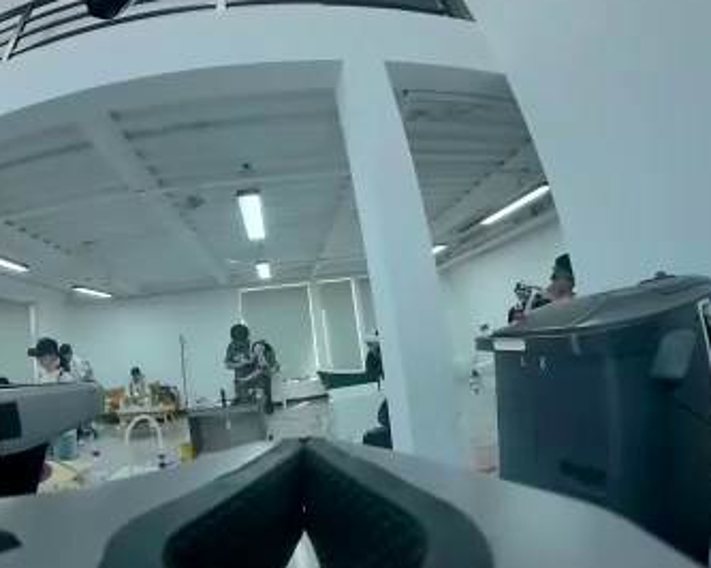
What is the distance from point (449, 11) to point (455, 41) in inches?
24.31

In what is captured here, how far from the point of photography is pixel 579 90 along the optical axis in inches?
49.22

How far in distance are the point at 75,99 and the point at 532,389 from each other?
2200 millimetres

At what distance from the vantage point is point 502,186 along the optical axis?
3.725 m

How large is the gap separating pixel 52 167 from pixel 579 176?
3.419 metres

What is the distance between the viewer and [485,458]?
105.36 inches

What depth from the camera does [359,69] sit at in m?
1.418

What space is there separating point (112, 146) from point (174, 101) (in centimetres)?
71.8

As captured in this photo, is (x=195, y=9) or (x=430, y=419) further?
(x=195, y=9)

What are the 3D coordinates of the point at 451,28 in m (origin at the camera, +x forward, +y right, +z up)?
(1.650, 0.628, 1.524)

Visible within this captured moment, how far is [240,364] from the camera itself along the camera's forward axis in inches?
139.56

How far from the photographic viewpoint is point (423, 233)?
1305mm

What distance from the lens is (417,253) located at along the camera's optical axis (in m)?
1.282

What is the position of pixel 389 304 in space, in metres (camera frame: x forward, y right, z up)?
(1.254, 0.132, -0.078)

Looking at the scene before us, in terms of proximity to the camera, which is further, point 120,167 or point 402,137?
point 120,167

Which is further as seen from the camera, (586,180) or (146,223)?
(146,223)

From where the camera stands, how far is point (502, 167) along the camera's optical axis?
3465 mm

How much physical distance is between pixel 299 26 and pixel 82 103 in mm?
1200

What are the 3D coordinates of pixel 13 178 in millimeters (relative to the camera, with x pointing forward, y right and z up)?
(1660, -2689, 858)

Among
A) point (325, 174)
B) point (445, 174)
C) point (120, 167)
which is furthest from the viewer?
point (445, 174)

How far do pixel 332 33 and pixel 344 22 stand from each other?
0.428 ft

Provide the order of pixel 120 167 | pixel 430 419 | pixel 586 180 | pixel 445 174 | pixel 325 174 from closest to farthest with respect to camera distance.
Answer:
pixel 430 419
pixel 586 180
pixel 120 167
pixel 325 174
pixel 445 174

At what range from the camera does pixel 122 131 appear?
5.606 ft
